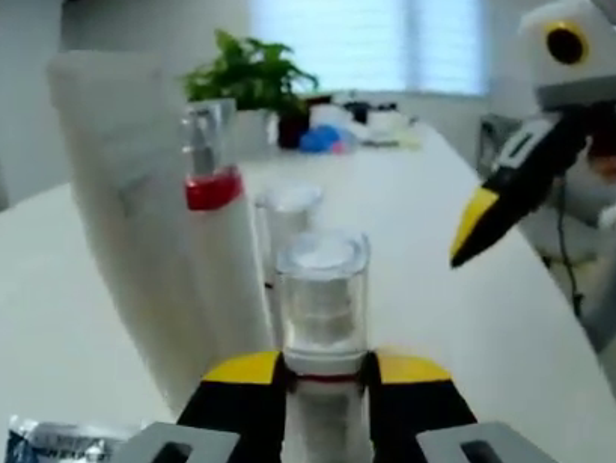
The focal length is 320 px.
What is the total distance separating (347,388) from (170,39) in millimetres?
2820

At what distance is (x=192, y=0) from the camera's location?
1.952 m

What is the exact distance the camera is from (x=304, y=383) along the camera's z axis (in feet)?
0.319

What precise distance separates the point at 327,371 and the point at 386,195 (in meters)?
0.449

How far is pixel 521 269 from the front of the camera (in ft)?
0.918

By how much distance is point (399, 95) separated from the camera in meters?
1.986

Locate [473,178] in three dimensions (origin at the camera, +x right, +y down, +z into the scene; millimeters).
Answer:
(335, -104, 580)

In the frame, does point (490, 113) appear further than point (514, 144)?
Yes

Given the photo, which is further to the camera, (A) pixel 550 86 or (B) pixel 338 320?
(A) pixel 550 86

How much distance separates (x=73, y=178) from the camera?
7.0cm

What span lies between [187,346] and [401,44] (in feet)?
7.410

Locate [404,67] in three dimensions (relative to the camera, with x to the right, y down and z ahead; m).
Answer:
(0.652, -1.108, 1.897)

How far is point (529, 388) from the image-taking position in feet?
0.509

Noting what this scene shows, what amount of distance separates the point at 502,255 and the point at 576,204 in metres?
1.372

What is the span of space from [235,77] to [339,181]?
18.70 inches

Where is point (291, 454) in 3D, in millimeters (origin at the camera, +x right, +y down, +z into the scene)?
(-10, 120, 142)

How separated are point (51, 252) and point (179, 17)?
250.4cm

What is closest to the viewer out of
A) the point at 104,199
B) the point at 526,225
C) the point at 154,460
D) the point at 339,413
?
the point at 154,460

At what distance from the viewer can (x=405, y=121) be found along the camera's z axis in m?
1.088

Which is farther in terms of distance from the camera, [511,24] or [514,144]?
[511,24]

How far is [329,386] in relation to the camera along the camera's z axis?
0.315ft

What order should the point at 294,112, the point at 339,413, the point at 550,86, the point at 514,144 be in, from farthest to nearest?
1. the point at 294,112
2. the point at 514,144
3. the point at 550,86
4. the point at 339,413

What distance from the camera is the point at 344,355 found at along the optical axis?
0.303ft
